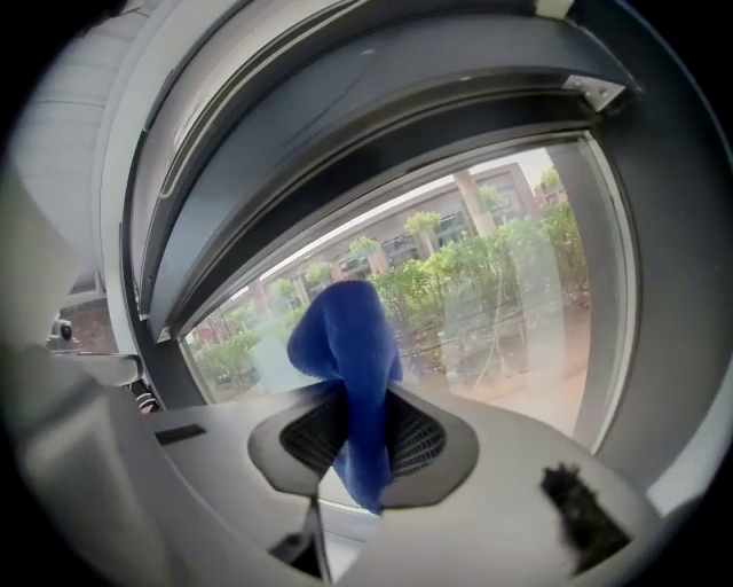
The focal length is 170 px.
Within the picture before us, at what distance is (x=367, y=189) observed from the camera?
11.3 cm

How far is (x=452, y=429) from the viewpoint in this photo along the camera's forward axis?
0.165ft

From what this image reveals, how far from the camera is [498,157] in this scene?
0.333 ft

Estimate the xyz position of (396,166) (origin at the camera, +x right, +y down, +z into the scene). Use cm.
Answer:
(1.9, -8.4, 9.8)

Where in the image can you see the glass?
[503,308]

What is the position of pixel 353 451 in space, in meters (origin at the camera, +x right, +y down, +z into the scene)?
(-0.009, 0.096, 0.084)

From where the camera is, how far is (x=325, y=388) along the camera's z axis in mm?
88

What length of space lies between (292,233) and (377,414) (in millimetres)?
147

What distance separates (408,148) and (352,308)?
0.356 feet

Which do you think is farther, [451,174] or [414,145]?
[451,174]

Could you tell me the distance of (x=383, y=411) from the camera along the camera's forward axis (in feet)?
0.28

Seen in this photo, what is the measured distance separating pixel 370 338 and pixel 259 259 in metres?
0.14

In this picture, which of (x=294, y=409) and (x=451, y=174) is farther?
(x=451, y=174)

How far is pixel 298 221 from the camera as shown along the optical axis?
12.4 centimetres

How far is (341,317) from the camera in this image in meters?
0.10

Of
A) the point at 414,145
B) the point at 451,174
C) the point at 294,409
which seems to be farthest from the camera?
the point at 451,174

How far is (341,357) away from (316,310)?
3.5 centimetres

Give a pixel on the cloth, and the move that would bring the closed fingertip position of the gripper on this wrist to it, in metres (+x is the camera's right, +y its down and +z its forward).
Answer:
[347, 365], offset (-0.005, -0.013, -0.014)

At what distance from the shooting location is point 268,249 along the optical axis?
0.478 feet
